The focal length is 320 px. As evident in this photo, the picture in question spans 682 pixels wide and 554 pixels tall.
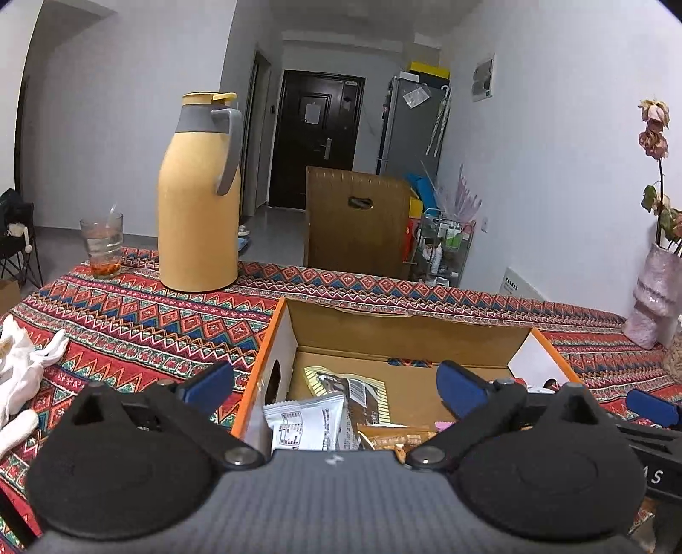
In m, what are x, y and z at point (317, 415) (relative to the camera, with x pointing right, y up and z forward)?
(-0.013, -0.093, 0.214)

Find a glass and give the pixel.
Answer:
(102,245)

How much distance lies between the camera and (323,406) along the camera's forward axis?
213 mm

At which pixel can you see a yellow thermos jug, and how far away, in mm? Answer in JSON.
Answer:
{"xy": [198, 200], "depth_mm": 420}

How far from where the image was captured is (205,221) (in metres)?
0.437

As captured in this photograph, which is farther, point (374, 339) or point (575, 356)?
point (575, 356)

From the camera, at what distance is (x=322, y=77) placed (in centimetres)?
391.8

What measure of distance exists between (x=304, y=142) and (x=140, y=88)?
2.666 m

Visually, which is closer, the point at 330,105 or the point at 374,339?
the point at 374,339

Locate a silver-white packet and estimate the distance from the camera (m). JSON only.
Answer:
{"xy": [307, 422], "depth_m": 0.215}

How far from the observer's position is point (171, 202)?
417 mm

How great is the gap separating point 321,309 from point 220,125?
305 mm

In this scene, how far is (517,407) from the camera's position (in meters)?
0.080

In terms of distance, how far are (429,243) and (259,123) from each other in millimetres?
2758

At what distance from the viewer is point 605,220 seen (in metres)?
0.788

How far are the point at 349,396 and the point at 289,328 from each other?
10.3 cm

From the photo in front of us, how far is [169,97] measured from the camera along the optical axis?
2.103 meters

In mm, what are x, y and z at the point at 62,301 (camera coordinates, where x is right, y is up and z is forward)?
(-433, -27, 366)

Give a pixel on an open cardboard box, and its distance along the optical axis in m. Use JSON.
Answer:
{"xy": [401, 337], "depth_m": 0.371}

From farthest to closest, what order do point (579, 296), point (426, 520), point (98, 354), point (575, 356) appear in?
point (579, 296) > point (575, 356) > point (98, 354) > point (426, 520)

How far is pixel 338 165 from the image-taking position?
4493 mm
